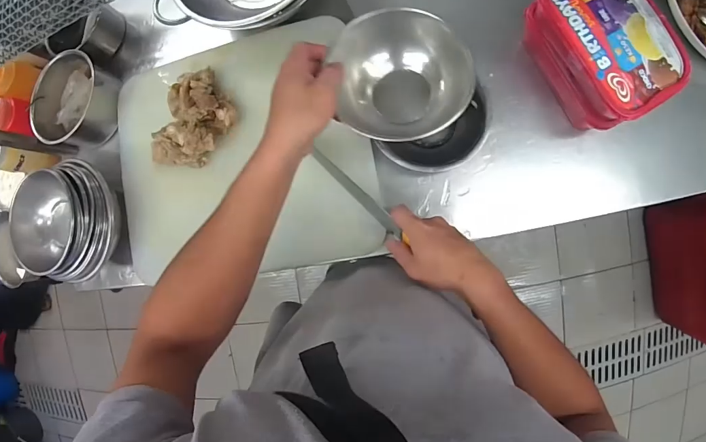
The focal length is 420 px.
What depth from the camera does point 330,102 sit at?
0.383 m

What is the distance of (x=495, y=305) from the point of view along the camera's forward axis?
15.49 inches

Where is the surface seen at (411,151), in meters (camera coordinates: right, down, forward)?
(0.076, -0.090, 0.535)

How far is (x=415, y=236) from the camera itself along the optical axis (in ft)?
1.484

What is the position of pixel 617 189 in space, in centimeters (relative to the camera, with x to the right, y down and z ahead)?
(39.2, -4.2, 53.0)

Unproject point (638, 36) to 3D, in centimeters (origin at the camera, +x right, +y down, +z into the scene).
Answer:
(35.6, -22.3, 39.3)

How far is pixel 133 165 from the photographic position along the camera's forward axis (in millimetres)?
582

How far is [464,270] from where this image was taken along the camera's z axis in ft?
1.350

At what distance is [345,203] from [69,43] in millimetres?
605

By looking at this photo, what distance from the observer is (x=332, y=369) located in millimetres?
256

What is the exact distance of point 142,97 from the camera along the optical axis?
592 mm

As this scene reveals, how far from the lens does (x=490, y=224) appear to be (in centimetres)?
55.3

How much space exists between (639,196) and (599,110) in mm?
194

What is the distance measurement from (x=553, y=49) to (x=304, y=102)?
33.4cm

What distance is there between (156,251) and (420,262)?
1.313 ft

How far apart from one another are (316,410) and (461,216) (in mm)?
389

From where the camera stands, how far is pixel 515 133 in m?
0.548

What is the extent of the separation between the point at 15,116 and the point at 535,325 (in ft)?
2.764
